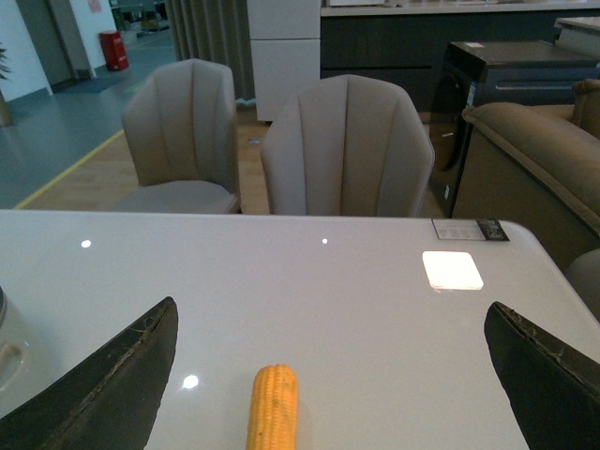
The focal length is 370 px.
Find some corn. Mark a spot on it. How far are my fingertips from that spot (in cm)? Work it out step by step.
Where the fingertips would meet: pixel (329, 313), depth ≈ 10.0 cm
Corn: pixel (273, 406), depth ≈ 37.7 cm
Ahead = object depth - fingertip depth = 37.7 - 10.0 = 27.7 cm
Right of the fingertips ≈ -3.5 cm
Down from the fingertips ≈ 15.7 cm
Straight-line distance = √(ahead² + right² + down²) = √(27.7² + (-3.5)² + 15.7²) = 32.0 cm
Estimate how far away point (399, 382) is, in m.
0.464
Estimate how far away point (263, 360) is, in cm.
49.1
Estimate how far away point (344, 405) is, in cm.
43.2
